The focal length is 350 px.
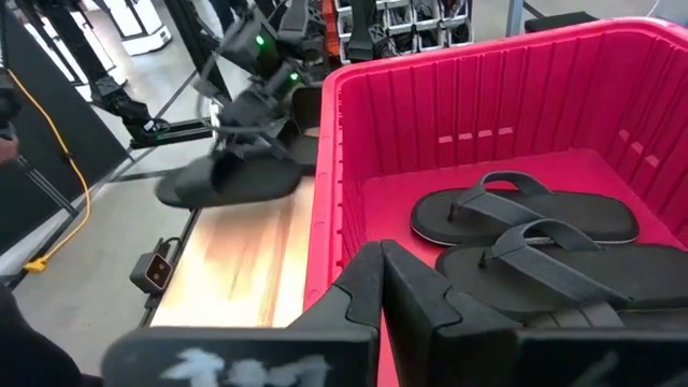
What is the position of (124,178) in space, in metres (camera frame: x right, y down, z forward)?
(-1.519, -0.112, 2.366)

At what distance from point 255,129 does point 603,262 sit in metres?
0.491

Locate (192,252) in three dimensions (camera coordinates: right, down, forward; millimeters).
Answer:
(-251, 94, 571)

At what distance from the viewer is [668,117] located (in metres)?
0.422

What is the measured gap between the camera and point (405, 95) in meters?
0.515

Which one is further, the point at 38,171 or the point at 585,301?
the point at 38,171

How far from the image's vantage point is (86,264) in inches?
69.79

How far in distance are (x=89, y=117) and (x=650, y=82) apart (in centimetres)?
283.6

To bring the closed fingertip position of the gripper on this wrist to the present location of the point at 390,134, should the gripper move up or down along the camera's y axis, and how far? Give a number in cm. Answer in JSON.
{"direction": "up", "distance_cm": 11.6}

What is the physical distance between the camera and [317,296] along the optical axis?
0.239 meters

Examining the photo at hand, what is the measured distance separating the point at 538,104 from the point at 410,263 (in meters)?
0.545

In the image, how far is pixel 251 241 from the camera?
1.863 feet

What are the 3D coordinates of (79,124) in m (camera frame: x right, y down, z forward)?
(-1.738, -0.464, 2.242)

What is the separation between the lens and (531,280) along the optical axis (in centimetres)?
39.7

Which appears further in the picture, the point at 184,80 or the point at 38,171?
the point at 184,80

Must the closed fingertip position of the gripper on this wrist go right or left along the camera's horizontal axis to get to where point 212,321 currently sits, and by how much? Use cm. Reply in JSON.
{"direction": "left", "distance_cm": 19.1}

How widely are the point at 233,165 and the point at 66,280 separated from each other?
169.9 cm

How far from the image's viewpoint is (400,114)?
0.536 meters

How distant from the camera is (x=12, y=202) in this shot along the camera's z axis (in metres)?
1.907

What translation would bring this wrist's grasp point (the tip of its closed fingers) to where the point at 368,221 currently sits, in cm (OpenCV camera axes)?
(2.6, 2.3, 43.6)

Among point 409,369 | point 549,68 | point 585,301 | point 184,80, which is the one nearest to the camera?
point 409,369

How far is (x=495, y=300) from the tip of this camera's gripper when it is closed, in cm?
34.0

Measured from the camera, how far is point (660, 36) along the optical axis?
420 mm

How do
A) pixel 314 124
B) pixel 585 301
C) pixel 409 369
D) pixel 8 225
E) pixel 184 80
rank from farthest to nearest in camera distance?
1. pixel 184 80
2. pixel 8 225
3. pixel 314 124
4. pixel 585 301
5. pixel 409 369

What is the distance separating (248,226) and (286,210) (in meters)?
0.069

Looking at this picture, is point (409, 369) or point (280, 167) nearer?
point (409, 369)

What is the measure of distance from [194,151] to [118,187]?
1.751ft
